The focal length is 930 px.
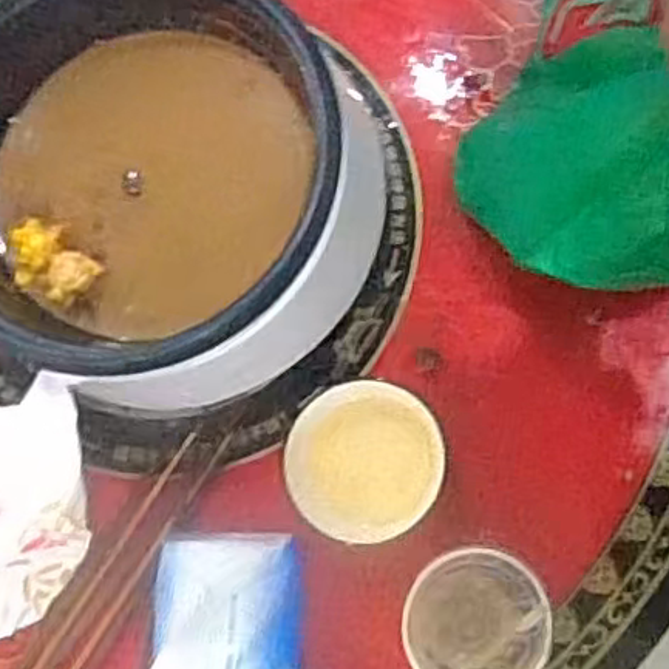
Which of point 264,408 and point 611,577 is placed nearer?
point 611,577

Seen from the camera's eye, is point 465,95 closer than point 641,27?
No

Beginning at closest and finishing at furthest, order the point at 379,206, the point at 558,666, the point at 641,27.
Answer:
the point at 641,27
the point at 558,666
the point at 379,206

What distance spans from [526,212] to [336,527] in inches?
9.50

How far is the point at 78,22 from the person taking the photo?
0.664 metres

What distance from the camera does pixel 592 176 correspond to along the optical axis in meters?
0.512

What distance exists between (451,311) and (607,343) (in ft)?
0.384

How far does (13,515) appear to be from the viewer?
0.693 m

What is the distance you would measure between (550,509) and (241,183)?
326mm

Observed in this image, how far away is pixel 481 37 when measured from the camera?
0.721 meters

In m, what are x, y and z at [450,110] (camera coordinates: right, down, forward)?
(0.092, -0.177, 0.720)

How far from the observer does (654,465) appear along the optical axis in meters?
0.642

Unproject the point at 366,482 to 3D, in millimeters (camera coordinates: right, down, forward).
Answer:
(24, 100, 641)

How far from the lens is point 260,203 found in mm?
698

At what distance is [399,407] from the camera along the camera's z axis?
657mm

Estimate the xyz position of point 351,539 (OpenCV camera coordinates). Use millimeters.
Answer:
(14, 134, 626)

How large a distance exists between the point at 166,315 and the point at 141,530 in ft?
0.518

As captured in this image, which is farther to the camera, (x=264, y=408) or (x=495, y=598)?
(x=264, y=408)

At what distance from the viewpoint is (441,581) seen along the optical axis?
55.5 cm

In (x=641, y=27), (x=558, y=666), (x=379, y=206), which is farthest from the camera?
(x=379, y=206)

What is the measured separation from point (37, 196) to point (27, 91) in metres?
0.072

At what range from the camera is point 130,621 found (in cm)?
71.1

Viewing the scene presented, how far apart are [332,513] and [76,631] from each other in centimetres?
22.0
